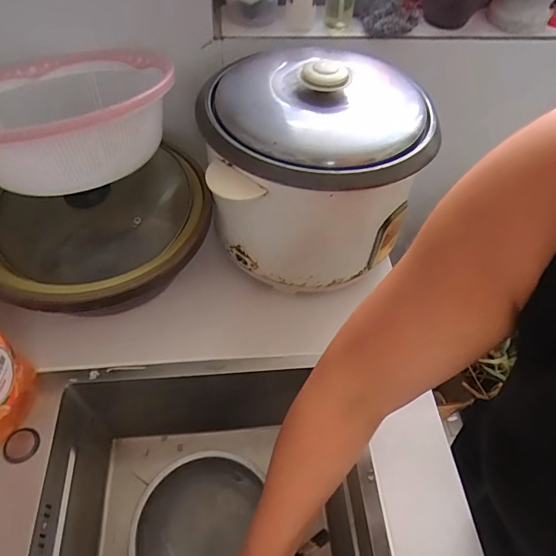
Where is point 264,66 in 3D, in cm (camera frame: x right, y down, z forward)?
(-1.9, -29.5, 60.1)

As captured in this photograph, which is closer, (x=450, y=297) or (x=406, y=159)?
(x=450, y=297)

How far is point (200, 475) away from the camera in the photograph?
0.63 meters

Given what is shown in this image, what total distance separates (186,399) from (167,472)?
0.334 feet

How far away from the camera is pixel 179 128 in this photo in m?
0.59

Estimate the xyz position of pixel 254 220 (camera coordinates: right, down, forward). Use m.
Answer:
(-0.029, -0.071, 0.539)

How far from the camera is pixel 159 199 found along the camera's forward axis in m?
0.65

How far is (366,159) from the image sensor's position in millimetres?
476

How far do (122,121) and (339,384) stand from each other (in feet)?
1.16

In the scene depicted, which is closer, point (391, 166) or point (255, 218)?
point (391, 166)

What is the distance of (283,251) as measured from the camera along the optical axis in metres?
0.57

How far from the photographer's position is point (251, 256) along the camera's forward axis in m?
0.60

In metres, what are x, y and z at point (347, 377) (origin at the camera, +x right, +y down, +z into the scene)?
(0.061, 0.086, 0.374)

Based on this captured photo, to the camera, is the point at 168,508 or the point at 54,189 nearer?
the point at 54,189

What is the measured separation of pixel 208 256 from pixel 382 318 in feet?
1.18

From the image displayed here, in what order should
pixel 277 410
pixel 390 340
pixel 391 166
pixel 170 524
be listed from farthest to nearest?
1. pixel 277 410
2. pixel 170 524
3. pixel 391 166
4. pixel 390 340

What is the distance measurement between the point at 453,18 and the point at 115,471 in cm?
89.6

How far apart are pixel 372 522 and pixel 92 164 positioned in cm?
50.9

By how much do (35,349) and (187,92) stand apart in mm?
403

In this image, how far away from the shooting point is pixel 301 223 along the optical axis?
531mm

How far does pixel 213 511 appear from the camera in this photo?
622 millimetres

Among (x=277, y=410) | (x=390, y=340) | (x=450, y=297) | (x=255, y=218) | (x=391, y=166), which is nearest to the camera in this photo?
(x=450, y=297)

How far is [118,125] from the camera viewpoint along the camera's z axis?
0.46m
